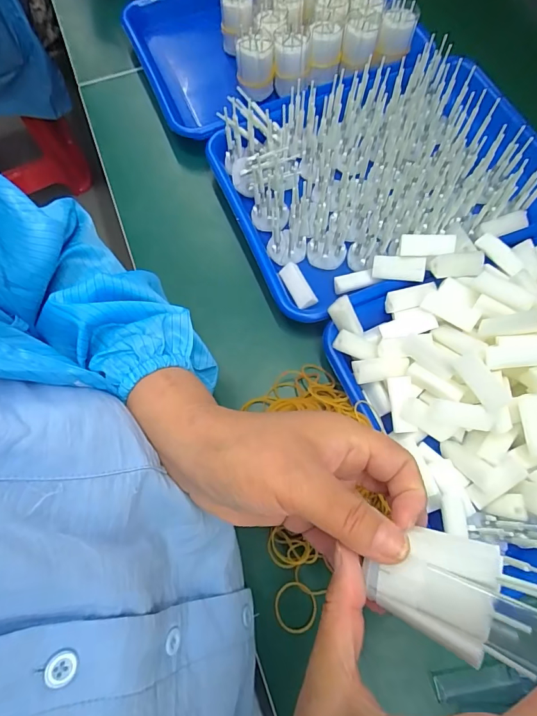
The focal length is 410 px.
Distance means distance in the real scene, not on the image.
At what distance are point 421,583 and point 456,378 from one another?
19.0 centimetres

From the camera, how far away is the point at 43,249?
0.26 m

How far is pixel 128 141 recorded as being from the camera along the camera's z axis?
48.7 centimetres

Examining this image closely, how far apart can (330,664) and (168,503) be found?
11.1 cm

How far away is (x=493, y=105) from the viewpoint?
1.326 ft

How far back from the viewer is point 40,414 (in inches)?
7.22

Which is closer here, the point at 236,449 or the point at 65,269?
the point at 236,449

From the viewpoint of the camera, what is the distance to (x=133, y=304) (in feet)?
0.86

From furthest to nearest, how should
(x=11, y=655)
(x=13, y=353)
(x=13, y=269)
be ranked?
(x=13, y=269), (x=13, y=353), (x=11, y=655)

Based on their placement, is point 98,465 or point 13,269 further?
point 13,269

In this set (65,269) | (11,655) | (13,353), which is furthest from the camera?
(65,269)

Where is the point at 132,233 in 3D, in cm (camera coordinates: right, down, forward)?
(-15.0, -13.8, 44.9)

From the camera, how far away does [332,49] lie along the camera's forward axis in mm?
455

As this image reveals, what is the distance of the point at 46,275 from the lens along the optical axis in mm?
261

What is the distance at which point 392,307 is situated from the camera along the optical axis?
355mm

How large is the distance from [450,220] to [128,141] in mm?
380

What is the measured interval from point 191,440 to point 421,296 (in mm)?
243

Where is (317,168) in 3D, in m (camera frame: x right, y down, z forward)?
(0.053, -0.204, 0.436)

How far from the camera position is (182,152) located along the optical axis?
1.551 feet

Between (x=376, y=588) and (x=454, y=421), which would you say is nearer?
(x=376, y=588)

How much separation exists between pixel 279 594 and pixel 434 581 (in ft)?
0.56

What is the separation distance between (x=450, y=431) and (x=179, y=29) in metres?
0.60

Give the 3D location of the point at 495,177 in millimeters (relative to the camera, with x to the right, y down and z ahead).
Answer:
(222, -176, 396)
